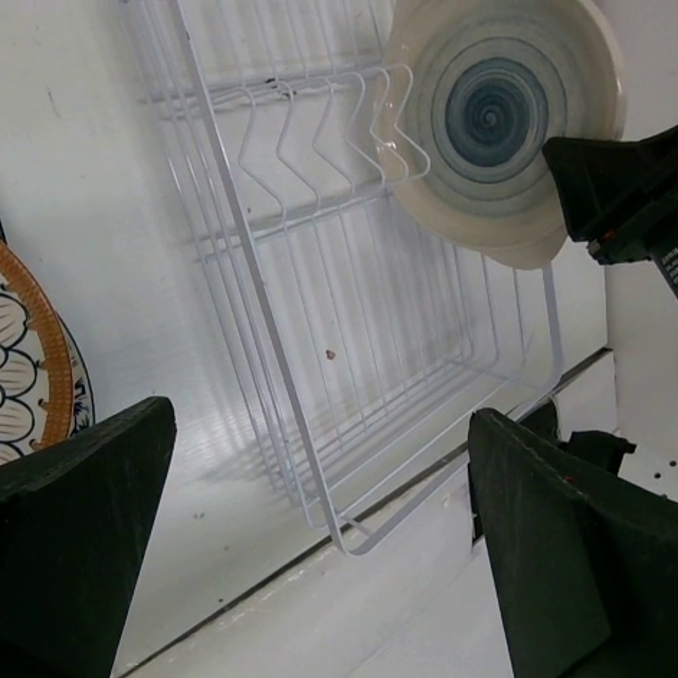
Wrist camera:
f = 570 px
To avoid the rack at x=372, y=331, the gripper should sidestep left.
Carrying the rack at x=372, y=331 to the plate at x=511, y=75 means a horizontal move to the right in the frame.
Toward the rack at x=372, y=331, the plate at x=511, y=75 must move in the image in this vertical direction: down.
